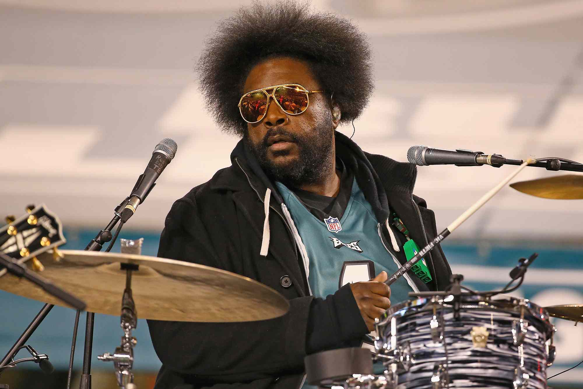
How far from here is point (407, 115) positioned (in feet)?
26.4

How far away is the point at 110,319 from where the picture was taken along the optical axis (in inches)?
290

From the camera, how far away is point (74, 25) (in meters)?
7.87

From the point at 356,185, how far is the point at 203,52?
4.35 ft

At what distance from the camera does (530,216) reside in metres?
7.87

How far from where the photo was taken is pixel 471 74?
8.14 meters

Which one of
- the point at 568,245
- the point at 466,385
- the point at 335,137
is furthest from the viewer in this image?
the point at 568,245

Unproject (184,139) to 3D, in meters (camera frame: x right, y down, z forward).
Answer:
(-0.57, -0.29, 7.82)

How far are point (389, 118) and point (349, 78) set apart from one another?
4.74 feet

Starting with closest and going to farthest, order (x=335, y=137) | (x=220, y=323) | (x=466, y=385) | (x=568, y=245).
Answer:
(x=466, y=385) < (x=220, y=323) < (x=335, y=137) < (x=568, y=245)

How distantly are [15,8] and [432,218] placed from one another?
2.87 metres

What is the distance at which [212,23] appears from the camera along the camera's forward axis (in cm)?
796

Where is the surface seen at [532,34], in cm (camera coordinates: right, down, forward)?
(133, -88, 817)

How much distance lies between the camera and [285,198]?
5719 millimetres

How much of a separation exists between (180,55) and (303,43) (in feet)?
5.97

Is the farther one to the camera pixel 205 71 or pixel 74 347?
pixel 205 71

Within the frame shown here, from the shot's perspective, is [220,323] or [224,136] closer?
[220,323]

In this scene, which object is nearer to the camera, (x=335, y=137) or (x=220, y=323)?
(x=220, y=323)

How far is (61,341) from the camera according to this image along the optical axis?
283 inches

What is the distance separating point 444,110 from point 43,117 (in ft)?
7.03

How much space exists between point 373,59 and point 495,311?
470 cm

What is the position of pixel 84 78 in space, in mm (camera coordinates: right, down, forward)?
(-1090, -609, 7781)

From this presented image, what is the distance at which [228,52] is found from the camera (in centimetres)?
652
